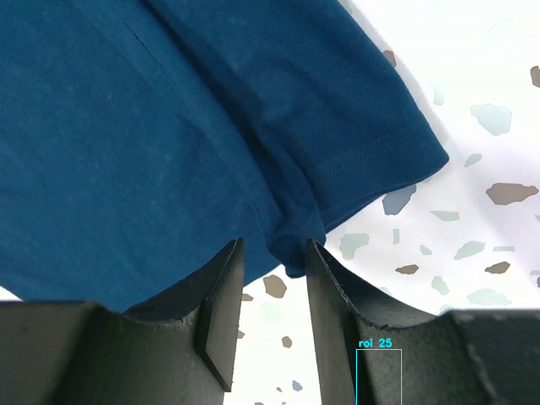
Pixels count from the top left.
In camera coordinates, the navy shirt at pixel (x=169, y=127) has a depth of 17.3 cm.
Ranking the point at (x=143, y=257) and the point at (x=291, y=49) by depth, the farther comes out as the point at (x=143, y=257).
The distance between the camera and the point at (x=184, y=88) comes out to 15.6 cm.
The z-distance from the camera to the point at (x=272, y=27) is 14.0 cm.
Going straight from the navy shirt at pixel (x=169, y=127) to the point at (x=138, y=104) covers 1.9 cm.
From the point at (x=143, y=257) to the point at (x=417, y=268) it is 18.1 cm.
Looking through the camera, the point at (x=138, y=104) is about 16.9 cm away.
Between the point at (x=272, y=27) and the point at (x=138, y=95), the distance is 7.6 cm.
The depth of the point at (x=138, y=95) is 16.6 cm.
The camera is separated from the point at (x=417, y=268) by 19.8 cm.
